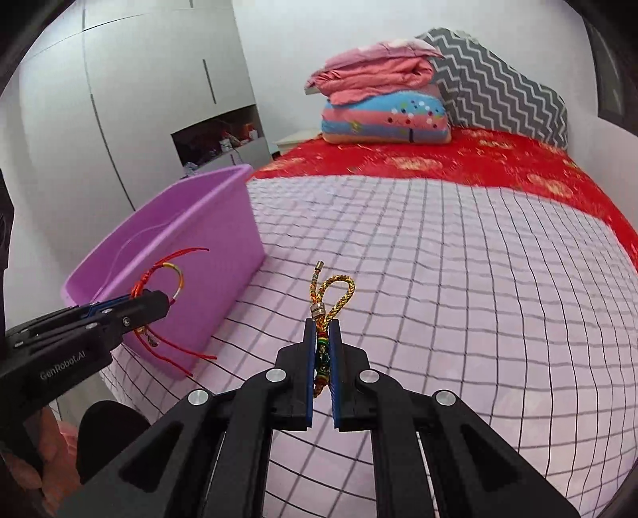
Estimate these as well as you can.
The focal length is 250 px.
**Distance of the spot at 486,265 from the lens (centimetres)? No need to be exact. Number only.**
36

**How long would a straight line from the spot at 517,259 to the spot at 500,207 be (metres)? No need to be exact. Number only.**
0.22

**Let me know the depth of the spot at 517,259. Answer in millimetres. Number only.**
353

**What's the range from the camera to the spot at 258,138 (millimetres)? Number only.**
2169

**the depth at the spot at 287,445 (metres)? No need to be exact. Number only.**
0.22

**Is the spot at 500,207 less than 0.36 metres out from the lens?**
Nope.

